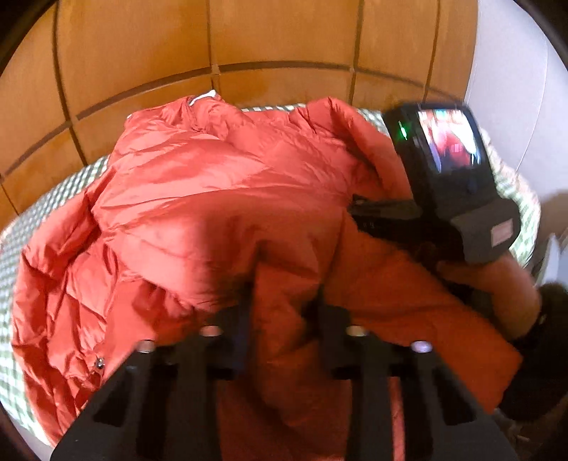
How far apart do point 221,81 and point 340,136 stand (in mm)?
308

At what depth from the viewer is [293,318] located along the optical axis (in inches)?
3.99

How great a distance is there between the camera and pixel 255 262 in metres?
0.122

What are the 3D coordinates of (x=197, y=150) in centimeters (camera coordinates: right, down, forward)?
(-8.3, -7.9, 18.0)

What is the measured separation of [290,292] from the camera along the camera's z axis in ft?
0.353

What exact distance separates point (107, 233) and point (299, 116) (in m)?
0.336

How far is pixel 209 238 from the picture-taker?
12.7 cm

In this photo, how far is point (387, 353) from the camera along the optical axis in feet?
0.209

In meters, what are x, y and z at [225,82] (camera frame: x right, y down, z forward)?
(-0.136, -0.342, 0.386)

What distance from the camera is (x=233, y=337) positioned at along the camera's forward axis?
0.077m

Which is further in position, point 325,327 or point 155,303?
point 155,303

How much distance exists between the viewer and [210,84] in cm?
37.4

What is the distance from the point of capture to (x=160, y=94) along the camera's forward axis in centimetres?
33.8

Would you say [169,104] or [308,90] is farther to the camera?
[308,90]

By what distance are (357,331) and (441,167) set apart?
0.105 m

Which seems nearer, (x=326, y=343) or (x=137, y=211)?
(x=326, y=343)

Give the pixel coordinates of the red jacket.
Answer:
[199,198]

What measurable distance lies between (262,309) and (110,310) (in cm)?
15.4
